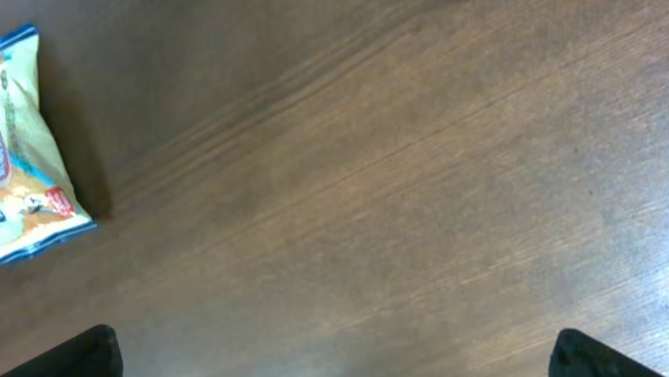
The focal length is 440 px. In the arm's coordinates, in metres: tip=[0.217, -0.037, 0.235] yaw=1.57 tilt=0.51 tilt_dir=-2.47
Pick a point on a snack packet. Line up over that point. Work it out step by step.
Snack packet: pixel (29, 216)
Going straight down, the gripper lands at: (443, 224)
Gap right in the image ~ -0.375 m
Gap up in the image ~ -0.005 m
Image right, in the arm's axes = (cos(yaw), sin(yaw)) = (cos(1.57), sin(1.57)) = (0.001, 1.000)
Image up, in the arm's axes = (-sin(yaw), cos(yaw)) = (-1.000, 0.001)
Move = gap right * image right + gap up * image up = -0.375 * (0.001, 1.000) + (-0.005) * (-1.000, 0.001) = (0.005, -0.375) m
Goal = tip + move = (0.217, -0.037) + (0.005, -0.375) = (0.222, -0.412) m
Distance to move = sqrt(0.005**2 + (-0.375)**2) = 0.375 m
Lined up before moving (within 0.02 m)? 0.375 >= 0.02, so no
